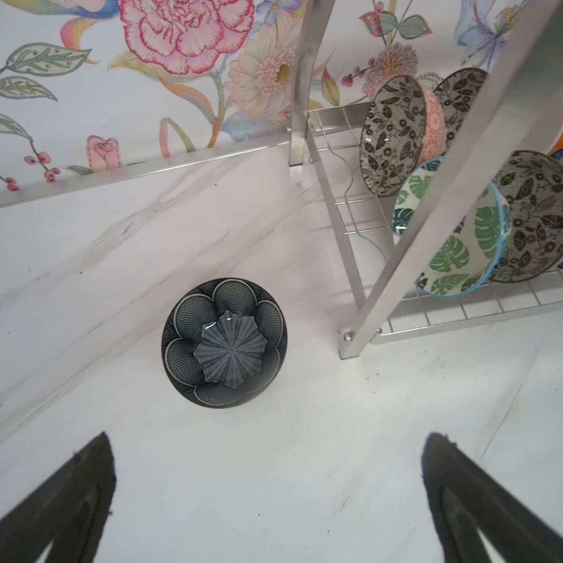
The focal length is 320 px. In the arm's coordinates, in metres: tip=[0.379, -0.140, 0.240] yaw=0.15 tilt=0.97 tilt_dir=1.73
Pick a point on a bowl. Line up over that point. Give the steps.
Bowl: at (393, 132)
Where the gripper would land: (274, 457)
Offset right in the picture ≈ 0.151 m
Offset up in the picture ≈ 0.329 m
Picture right, in the arm's axes = (cos(yaw), sin(yaw)) = (cos(0.15), sin(0.15)) = (0.989, 0.149)
Picture up, in the arm's axes = (-sin(yaw), cos(yaw)) = (-0.149, 0.989)
Move = offset right × picture right + offset up × picture up = 0.151 × (0.989, 0.149) + 0.329 × (-0.149, 0.989) = (0.100, 0.348) m
Target = tip + move = (0.379, -0.140) + (0.100, 0.348) = (0.479, 0.208) m
Distance to move = √(0.100² + 0.348²) = 0.362 m
Lined up before moving (within 0.02 m)? 0.362 ≥ 0.02, so no
